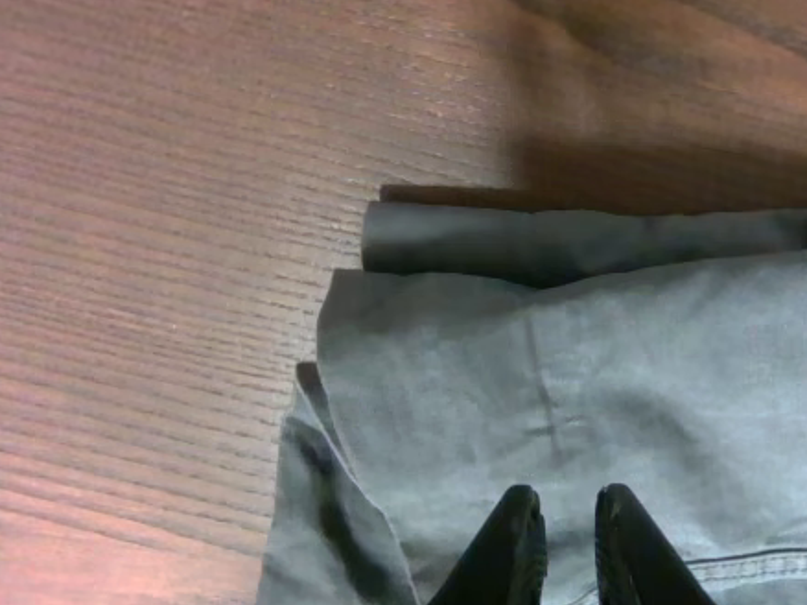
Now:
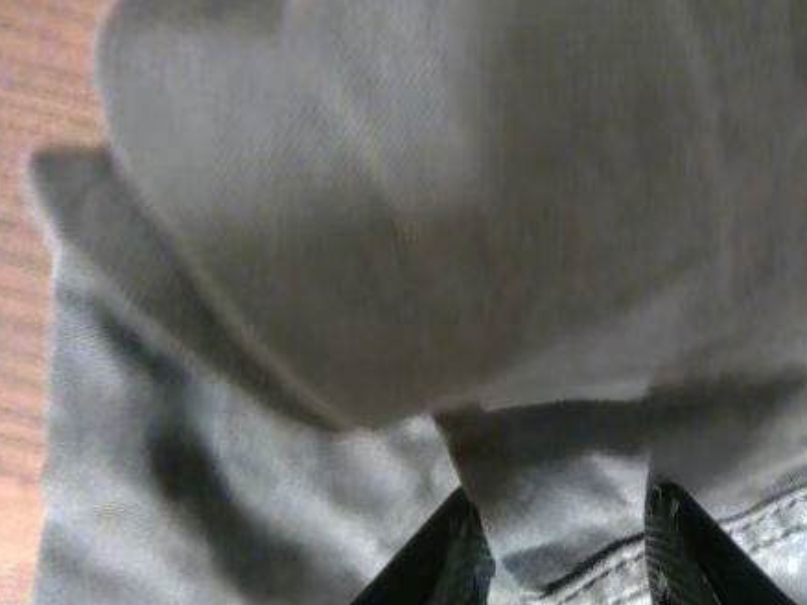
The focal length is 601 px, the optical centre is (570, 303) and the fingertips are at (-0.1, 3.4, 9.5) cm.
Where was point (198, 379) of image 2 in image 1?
[339, 474]
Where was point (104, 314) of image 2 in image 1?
[301, 443]
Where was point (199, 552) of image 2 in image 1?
[340, 568]
